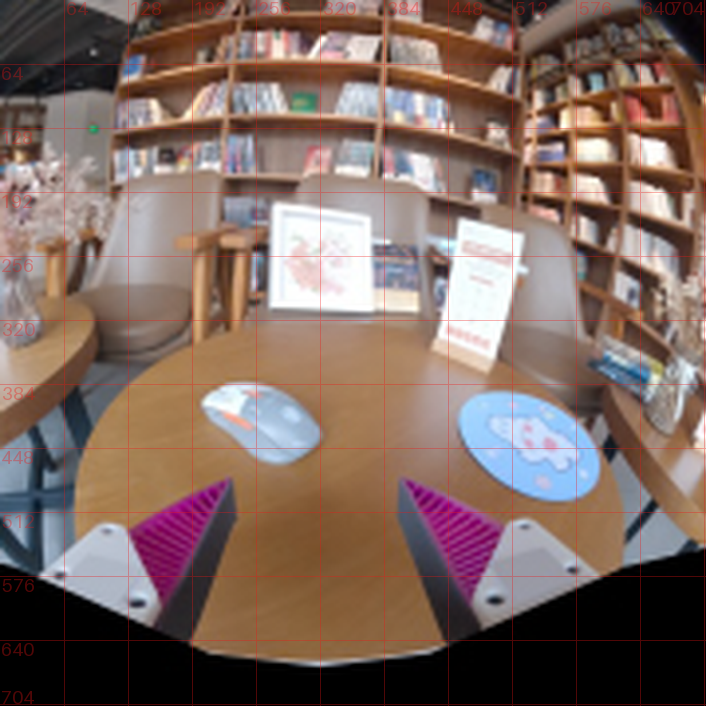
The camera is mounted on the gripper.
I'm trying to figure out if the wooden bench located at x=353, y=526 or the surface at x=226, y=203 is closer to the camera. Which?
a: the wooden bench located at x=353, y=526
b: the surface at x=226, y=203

a

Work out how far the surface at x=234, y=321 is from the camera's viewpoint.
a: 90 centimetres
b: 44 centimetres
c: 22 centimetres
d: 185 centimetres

a

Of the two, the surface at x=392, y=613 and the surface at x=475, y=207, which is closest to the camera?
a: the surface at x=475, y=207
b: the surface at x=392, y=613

b

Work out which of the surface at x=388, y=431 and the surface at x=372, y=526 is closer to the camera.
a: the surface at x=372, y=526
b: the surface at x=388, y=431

a

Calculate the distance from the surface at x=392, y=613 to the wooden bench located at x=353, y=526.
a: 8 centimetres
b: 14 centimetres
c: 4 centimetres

a

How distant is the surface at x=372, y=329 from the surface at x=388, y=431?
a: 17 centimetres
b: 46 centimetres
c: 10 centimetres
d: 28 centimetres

d

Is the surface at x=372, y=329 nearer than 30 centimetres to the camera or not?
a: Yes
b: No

b

